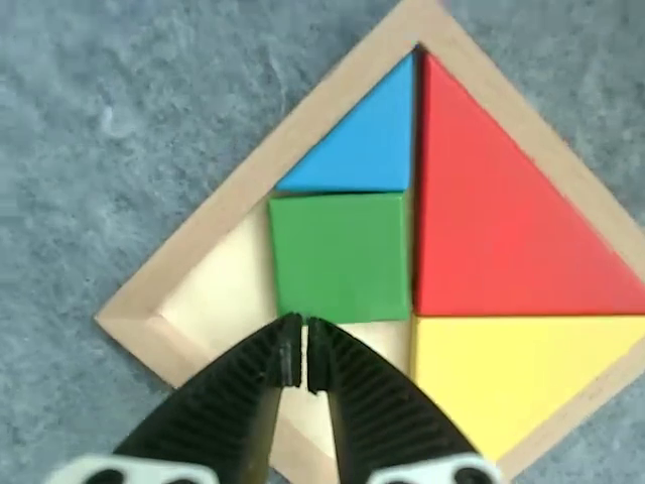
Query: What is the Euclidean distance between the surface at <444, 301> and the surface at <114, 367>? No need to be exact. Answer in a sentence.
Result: Going straight from the surface at <444, 301> to the surface at <114, 367> covers 10 cm.
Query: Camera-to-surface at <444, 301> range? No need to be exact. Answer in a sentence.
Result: The surface at <444, 301> has a depth from the camera of 12 cm.
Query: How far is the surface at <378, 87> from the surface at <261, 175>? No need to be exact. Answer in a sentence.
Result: The real-world distance between the surface at <378, 87> and the surface at <261, 175> is approximately 4 cm.
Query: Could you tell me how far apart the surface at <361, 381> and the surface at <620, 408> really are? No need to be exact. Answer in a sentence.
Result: The actual distance between the surface at <361, 381> and the surface at <620, 408> is close to 10 cm.
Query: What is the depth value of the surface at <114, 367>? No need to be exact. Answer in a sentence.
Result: Measured from the camera, the surface at <114, 367> is 14 cm away.
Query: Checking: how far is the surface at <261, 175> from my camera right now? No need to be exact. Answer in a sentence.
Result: In camera coordinates, the surface at <261, 175> has a depth of 12 cm.
